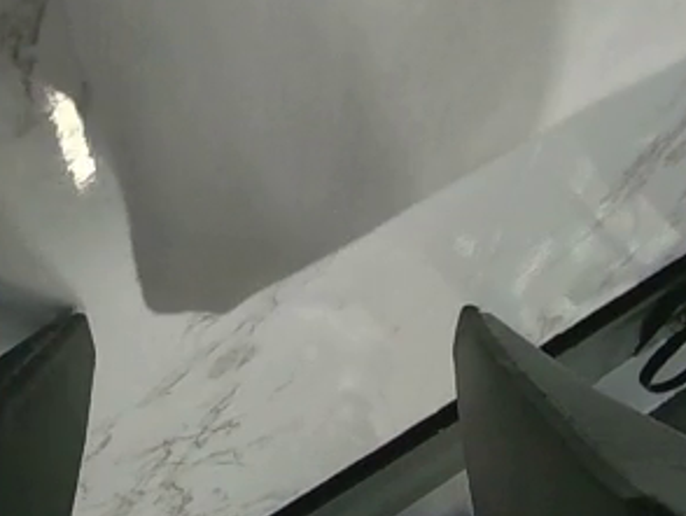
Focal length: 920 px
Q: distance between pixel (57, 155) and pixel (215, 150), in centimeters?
2.7 centimeters
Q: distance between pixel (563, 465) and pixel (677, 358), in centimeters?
50.5 centimeters
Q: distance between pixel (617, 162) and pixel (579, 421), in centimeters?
17.2 centimeters
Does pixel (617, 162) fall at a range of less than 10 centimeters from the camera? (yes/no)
No
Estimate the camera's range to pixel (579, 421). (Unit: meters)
0.101 meters
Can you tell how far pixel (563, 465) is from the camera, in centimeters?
9.6 centimeters
